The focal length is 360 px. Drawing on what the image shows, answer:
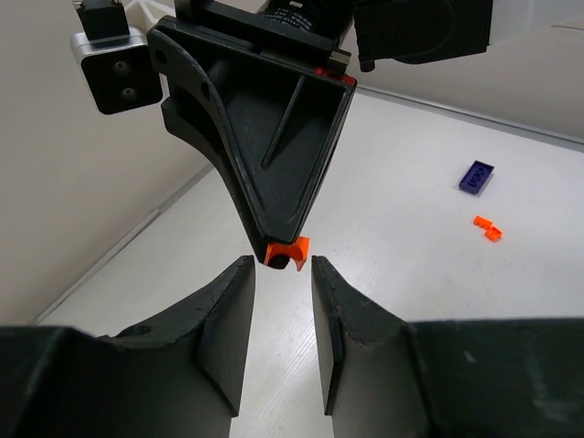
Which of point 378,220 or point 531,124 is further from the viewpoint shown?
point 531,124

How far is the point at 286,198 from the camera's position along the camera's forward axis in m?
0.145

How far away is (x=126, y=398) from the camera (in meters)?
0.049

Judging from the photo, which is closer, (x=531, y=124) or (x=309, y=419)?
(x=309, y=419)

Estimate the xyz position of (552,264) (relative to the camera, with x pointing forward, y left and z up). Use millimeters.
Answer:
(462, -338, -52)

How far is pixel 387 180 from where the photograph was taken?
1.941 feet

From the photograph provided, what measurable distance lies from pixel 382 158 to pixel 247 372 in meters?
0.413

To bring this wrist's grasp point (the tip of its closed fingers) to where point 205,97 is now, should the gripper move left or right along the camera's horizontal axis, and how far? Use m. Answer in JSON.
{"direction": "left", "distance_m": 0.034}

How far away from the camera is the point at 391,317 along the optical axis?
0.271 feet

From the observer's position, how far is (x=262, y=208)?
0.142m

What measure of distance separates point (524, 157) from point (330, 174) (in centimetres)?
32.4

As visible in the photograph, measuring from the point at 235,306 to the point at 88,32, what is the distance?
172 millimetres

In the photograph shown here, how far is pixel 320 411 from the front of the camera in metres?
0.384

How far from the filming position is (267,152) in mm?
152

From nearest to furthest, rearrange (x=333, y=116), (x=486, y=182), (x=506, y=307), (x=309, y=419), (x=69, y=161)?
1. (x=333, y=116)
2. (x=309, y=419)
3. (x=506, y=307)
4. (x=69, y=161)
5. (x=486, y=182)

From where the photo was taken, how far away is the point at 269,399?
398 millimetres

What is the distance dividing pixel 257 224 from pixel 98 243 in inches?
20.25

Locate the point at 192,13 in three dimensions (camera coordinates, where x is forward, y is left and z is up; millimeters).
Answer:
(169, 49, 101)

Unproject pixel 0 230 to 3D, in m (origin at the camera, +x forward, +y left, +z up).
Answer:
(0.435, 0.362, -0.008)

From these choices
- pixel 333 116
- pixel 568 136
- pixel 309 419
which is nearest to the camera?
pixel 333 116

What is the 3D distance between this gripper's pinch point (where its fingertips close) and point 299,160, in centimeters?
4.5

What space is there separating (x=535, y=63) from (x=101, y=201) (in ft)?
2.450

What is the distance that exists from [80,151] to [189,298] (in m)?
0.477

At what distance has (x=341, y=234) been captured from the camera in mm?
531

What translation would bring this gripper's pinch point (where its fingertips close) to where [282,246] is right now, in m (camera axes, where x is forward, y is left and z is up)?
(-0.011, -0.001, 0.007)

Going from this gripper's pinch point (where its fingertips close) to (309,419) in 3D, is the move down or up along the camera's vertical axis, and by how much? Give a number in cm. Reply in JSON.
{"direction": "down", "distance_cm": 19.3}

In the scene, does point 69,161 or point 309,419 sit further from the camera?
point 69,161
